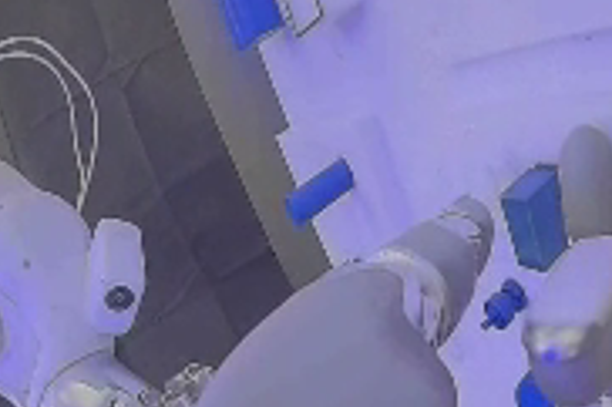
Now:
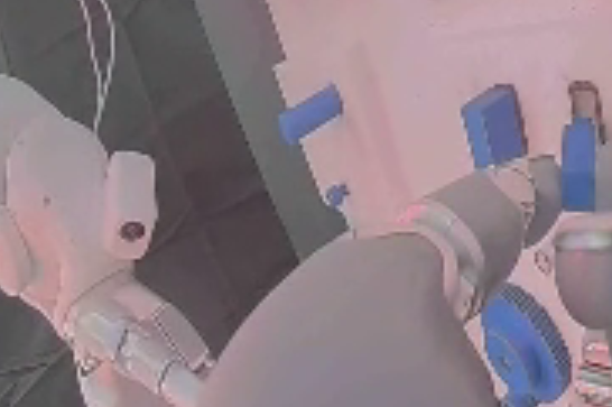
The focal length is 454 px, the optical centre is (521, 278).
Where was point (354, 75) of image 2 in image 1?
[366, 149]
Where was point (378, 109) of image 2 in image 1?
[394, 185]
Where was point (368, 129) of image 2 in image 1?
[383, 206]
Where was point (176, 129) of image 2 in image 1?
[179, 194]
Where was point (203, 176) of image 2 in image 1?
[209, 242]
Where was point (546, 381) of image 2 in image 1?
out of view
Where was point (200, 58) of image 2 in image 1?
[201, 123]
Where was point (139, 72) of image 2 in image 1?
[140, 140]
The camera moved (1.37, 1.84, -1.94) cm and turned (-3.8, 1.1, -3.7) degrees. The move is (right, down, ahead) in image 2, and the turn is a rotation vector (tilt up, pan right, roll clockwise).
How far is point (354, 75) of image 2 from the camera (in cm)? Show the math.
In image 1: (366, 149)
Lens distortion: too large to triangulate
Depth by eye: about 22.6 cm
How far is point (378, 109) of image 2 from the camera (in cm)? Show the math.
In image 1: (394, 185)
Lens distortion: too large to triangulate
Depth by eye: about 23.7 cm
